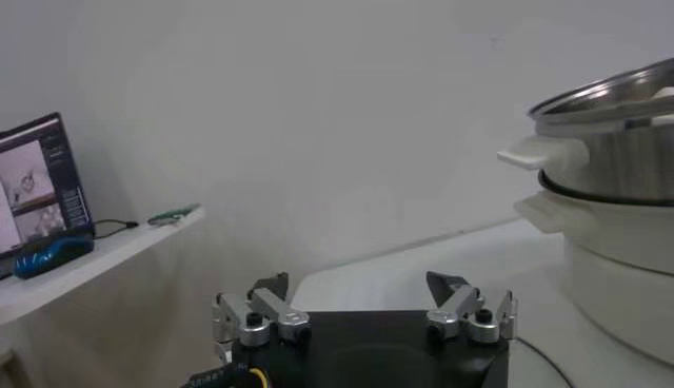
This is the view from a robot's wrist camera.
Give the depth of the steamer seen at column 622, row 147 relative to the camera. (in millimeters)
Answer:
About 243 millimeters from the camera.
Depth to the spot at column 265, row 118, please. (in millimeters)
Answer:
Looks like 693 millimeters.
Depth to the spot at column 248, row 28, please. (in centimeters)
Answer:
Looks like 66.1 centimeters.
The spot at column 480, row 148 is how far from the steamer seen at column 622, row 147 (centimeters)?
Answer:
Best guess: 40.3 centimeters.
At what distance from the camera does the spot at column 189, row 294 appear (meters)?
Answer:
The depth is 0.817 meters.
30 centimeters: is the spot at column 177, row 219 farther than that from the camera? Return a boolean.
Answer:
true
